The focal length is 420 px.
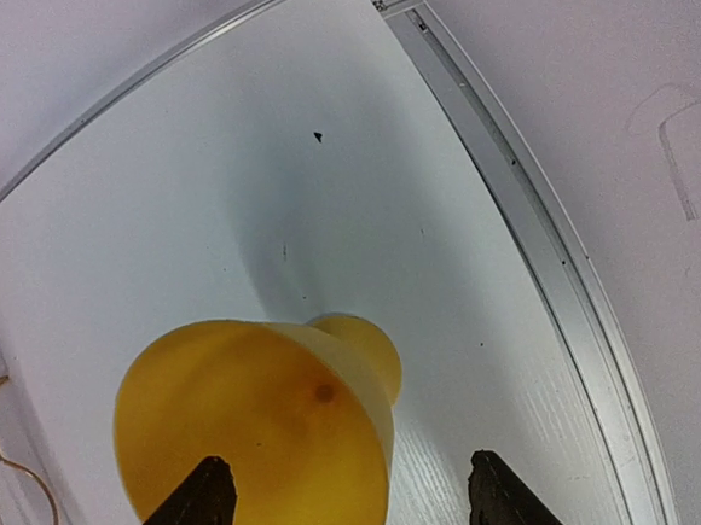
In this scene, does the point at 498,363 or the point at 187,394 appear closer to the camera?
the point at 187,394

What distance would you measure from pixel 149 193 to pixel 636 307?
350 millimetres

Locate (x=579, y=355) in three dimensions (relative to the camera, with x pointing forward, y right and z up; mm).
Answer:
(250, 157, -63)

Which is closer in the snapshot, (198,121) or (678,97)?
(678,97)

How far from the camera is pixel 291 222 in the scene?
0.27 meters

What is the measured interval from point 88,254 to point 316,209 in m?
0.20

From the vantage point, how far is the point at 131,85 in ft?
1.03

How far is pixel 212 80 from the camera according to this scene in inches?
11.61

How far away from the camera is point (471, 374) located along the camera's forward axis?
0.806 ft

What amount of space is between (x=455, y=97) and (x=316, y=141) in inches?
4.14

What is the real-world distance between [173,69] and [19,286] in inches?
9.75

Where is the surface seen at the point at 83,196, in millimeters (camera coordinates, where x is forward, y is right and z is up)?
(304, -228, 58)

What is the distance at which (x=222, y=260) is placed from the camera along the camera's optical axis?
27.7 centimetres

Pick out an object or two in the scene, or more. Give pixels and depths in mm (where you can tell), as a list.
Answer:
- bowl (259, 443)
- metal table rail (543, 238): 264 mm

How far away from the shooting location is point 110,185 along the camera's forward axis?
30.0 cm

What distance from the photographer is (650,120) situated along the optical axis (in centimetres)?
13.7

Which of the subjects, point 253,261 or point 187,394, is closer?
point 187,394

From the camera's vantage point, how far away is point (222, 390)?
0.11m
